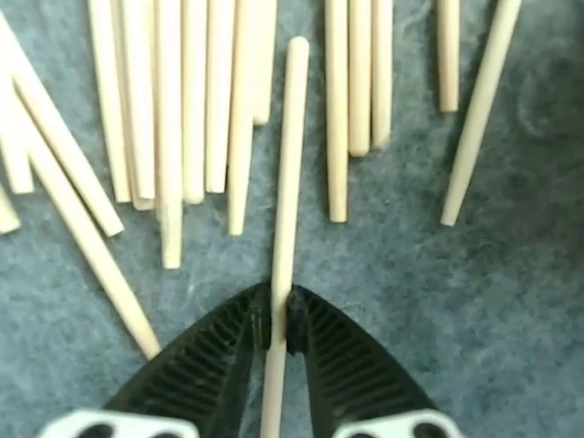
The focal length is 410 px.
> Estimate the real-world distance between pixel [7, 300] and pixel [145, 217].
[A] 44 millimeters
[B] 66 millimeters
A
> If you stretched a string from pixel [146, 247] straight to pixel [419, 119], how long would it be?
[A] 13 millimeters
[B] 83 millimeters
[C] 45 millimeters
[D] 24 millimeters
B
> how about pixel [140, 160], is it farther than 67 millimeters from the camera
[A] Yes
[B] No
A
